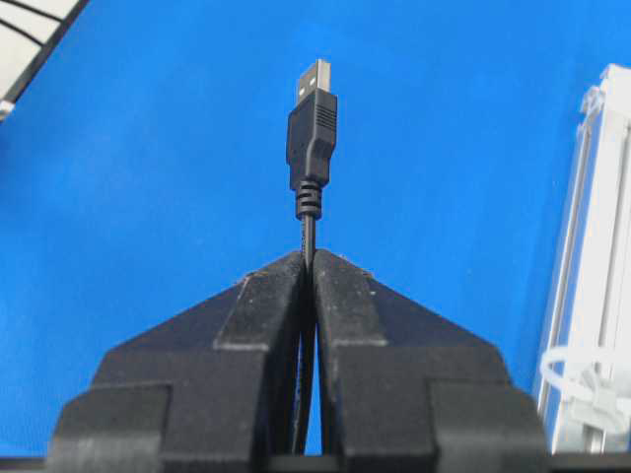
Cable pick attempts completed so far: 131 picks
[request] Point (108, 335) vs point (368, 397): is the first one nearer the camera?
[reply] no
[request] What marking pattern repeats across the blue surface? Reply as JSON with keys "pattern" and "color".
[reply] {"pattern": "small dots or tick marks in rows", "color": "pale"}
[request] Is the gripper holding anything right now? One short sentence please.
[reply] It's holding a black cable with a USB-style plug on the end between its dark fingers.
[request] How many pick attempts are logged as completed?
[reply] 131 picks
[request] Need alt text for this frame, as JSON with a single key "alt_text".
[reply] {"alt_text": "Dark gripper fingers pinching a black USB-style cable above a blue surface, with a white object along the right edge."}
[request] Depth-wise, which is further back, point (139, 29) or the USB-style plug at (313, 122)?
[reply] point (139, 29)
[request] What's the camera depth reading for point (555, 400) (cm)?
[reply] around 24.7 cm
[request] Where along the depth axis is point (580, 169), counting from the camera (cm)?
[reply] around 31.4 cm
